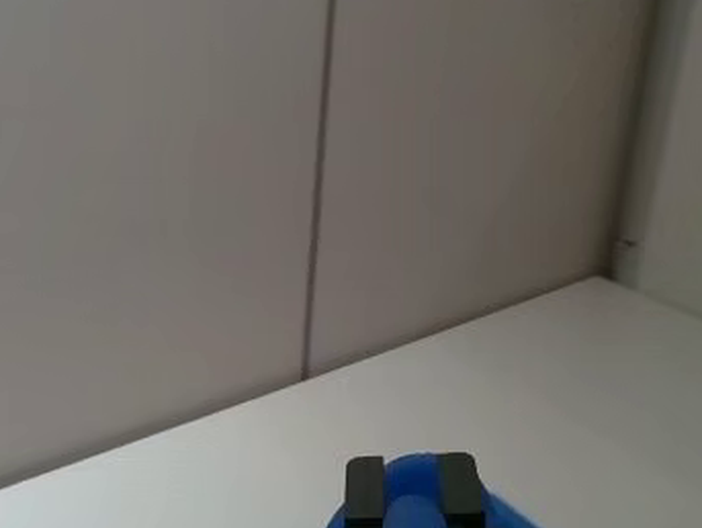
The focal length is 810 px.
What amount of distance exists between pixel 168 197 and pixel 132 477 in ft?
0.588

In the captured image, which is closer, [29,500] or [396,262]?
[29,500]

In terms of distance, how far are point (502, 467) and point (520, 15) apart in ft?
1.246

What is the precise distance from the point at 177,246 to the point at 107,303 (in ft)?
0.187

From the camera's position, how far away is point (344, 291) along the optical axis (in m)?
0.661

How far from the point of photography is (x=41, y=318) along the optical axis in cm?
49.2

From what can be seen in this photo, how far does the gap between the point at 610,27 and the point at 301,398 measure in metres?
0.474

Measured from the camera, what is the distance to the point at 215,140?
20.83 inches

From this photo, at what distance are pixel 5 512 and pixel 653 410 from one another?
1.569 ft

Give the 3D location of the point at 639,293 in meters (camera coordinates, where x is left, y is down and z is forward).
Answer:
(-0.317, 0.032, 0.876)

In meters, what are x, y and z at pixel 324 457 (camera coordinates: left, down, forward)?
(0.018, 0.132, 0.566)

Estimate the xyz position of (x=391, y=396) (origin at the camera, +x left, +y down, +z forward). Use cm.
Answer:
(-3.3, 10.4, 64.7)

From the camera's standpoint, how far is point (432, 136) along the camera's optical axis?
0.667 meters

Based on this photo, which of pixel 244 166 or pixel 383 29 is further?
pixel 383 29

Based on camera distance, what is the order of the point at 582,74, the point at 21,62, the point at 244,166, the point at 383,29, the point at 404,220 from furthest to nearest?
the point at 582,74 → the point at 404,220 → the point at 383,29 → the point at 244,166 → the point at 21,62

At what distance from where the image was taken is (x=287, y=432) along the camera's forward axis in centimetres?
58.8

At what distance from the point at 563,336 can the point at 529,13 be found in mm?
303

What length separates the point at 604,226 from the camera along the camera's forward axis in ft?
2.977

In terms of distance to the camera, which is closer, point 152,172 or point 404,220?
point 152,172

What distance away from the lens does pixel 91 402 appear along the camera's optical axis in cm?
53.7

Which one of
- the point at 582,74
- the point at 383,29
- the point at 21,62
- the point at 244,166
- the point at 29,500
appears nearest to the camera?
the point at 21,62

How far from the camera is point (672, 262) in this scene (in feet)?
2.764

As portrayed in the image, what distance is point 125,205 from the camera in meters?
0.502
